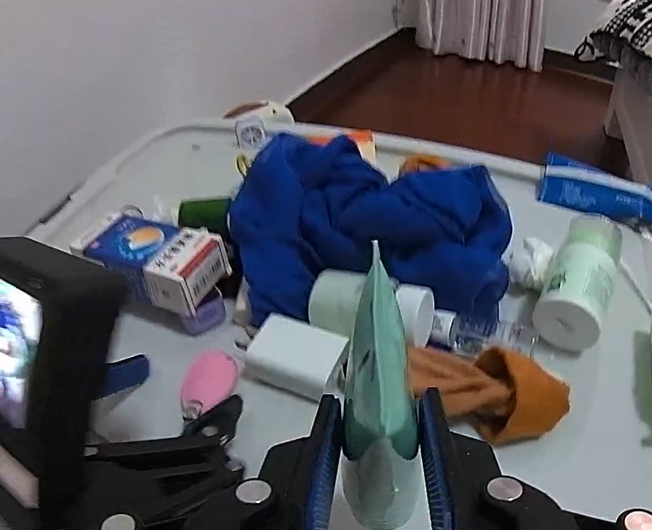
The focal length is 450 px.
The distance from the camera to the spot at pixel (440, 459) is 8.4 cm.
Measured in 3D, the distance from the spot at pixel (524, 47) to the spot at pixel (517, 30) is 8.1 cm.
The distance of the spot at pixel (556, 189) from the spot at pixel (440, 459) is about 35.0 cm.
For the spot at pixel (556, 189) versus the spot at pixel (321, 303), the deeper object is the spot at pixel (556, 189).
Looking through the camera, the spot at pixel (31, 164) is about 58.4 cm away.
Relative to the camera, the spot at pixel (517, 30) sits at a depth of 160.4 cm.
Looking through the camera, the spot at pixel (647, 26) is about 58.7 cm away.
The spot at pixel (524, 47) has a depth from the camera of 163.2 cm.
